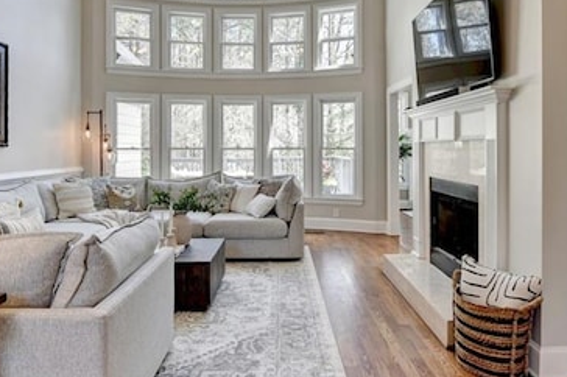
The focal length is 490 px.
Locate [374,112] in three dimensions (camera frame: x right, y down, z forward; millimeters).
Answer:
(1366, -1139, 7136)

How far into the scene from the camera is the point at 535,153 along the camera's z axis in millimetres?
2627

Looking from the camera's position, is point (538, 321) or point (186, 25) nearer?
point (538, 321)

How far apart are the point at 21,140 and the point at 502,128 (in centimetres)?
504

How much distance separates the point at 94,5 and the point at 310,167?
13.2ft

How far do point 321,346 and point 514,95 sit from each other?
1.98 meters

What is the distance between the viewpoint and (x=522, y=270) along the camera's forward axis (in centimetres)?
285

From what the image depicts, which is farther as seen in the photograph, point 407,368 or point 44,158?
point 44,158

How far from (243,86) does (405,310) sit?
4864 mm

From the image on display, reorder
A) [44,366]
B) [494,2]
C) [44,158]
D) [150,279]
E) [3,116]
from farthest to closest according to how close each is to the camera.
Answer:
[44,158] → [3,116] → [494,2] → [150,279] → [44,366]

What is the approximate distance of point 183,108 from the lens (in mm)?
7675

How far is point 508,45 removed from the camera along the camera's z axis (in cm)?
294

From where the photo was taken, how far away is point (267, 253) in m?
5.54

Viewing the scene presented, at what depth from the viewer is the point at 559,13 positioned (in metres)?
2.48

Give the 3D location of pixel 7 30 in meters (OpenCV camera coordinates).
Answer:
(-2.93, -1.69, 5.17)

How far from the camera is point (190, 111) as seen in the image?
769cm

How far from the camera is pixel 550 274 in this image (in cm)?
262

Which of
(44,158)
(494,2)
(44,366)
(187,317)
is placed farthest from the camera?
(44,158)

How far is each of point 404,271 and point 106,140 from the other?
4785mm

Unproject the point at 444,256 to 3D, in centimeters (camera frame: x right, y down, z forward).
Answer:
(140, 58, 421)

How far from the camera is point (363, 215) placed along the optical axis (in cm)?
727

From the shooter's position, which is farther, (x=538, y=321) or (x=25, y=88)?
(x=25, y=88)

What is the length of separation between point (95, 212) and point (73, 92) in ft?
7.67
